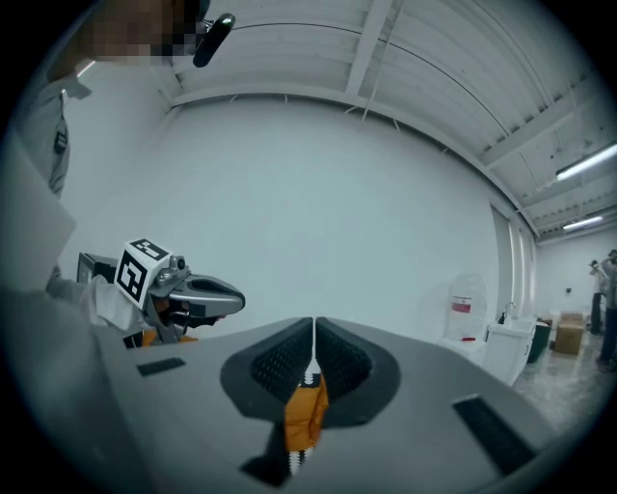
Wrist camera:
When you look at this photo, can you tell me which of the two, the spot at 335,125 or the spot at 301,296, is positioned farther away from the camera that took it? The spot at 335,125.
What's the depth of the spot at 351,123 in this frame? 1.037 m.
How far back from the lens is the spot at 213,200? 0.823 m.
If I drew a straight line from the spot at 211,189 to the spot at 192,156, how long would it be? 0.429 m.
Where along the depth axis is the spot at 211,189, counting from the camera? 0.833 m.
Report the depth value at the spot at 192,156. 0.858 m.
Estimate depth: the spot at 363,137. 1.016 m.
